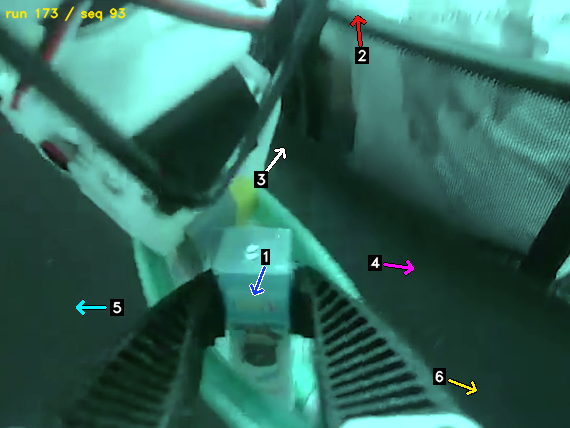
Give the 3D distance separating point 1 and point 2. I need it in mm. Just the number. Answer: 446
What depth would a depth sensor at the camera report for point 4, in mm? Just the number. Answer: 439
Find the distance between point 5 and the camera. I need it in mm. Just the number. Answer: 335
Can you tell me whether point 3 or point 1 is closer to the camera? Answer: point 1
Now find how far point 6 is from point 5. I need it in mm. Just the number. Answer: 286
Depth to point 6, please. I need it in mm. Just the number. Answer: 339
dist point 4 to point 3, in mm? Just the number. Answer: 232
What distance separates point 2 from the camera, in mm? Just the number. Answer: 504
